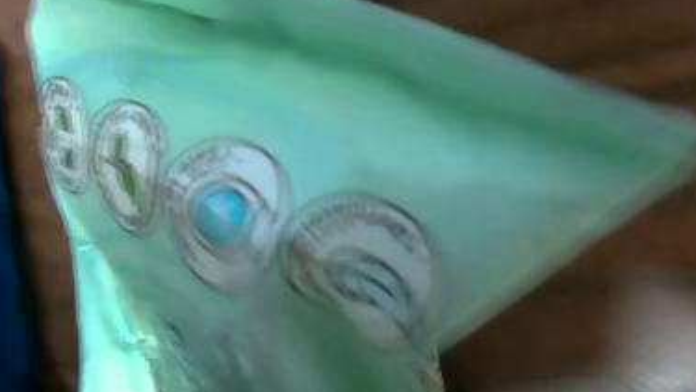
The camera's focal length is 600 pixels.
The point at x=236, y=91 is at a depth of 8.4 centimetres.
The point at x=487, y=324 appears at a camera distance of 9.4 centimetres.
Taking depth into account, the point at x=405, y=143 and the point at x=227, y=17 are 3.2 centimetres apart.
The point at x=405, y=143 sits 8.2 centimetres from the camera.
